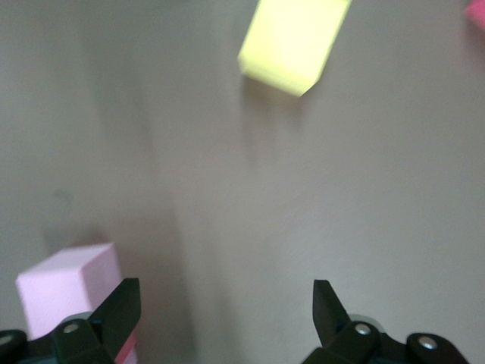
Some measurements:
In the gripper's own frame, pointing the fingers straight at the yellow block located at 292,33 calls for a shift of 4 centimeters to the right and 17 centimeters up.
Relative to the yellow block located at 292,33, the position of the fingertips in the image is lower.
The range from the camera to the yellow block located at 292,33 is 21 centimeters.
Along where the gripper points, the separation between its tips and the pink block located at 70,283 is 8 centimeters.
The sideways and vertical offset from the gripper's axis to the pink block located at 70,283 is 14 centimeters to the left and 3 centimeters down.
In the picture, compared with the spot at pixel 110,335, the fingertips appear higher.
